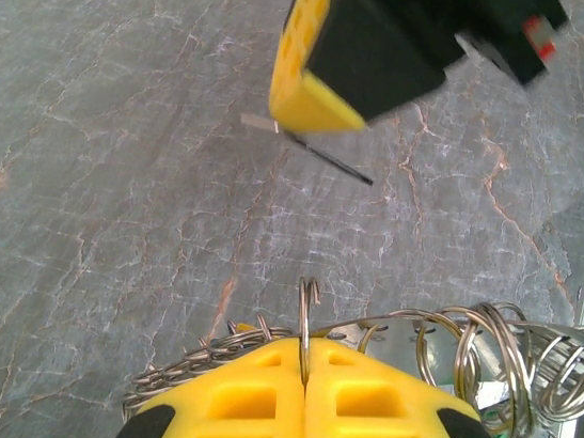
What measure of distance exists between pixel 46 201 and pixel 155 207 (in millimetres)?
68

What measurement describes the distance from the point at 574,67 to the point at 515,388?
430mm

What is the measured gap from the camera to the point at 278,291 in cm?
25.2

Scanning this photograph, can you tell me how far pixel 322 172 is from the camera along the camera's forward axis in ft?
0.993

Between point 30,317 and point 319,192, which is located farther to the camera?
point 319,192

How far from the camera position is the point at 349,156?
313 millimetres

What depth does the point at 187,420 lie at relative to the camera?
62 mm

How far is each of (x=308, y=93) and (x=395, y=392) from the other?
0.112 metres

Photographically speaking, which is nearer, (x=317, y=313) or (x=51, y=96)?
(x=317, y=313)

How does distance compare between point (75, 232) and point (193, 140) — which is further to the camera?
point (193, 140)

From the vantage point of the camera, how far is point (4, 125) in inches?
11.68

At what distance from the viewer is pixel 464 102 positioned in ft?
1.183

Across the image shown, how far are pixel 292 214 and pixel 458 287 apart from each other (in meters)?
0.116

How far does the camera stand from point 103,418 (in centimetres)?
20.7

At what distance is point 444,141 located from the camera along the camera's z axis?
1.089ft

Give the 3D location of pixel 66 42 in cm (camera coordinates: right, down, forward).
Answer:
(-19.0, -14.9, 35.0)

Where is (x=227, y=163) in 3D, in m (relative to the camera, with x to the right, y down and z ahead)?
(-0.045, -0.039, 0.298)

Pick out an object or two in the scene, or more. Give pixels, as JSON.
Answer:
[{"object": "keyring", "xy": [306, 311]}]
